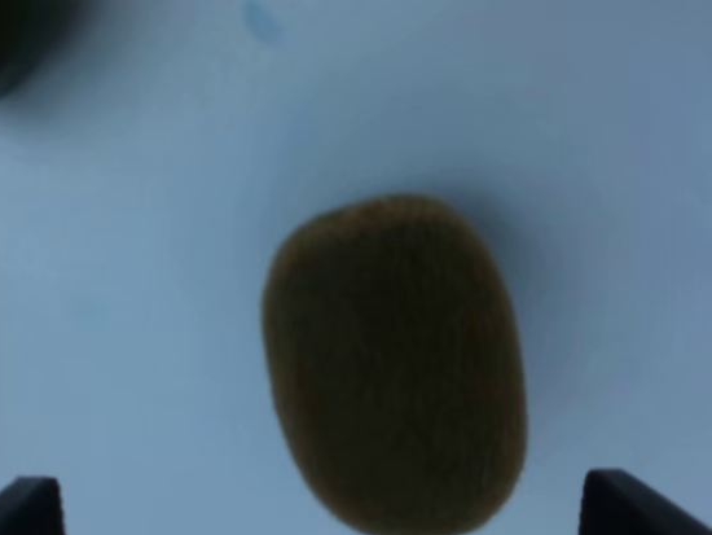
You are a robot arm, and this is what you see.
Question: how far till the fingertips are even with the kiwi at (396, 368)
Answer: The kiwi at (396, 368) is 4.8cm ahead.

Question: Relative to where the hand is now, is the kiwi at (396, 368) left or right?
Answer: Right, I think.

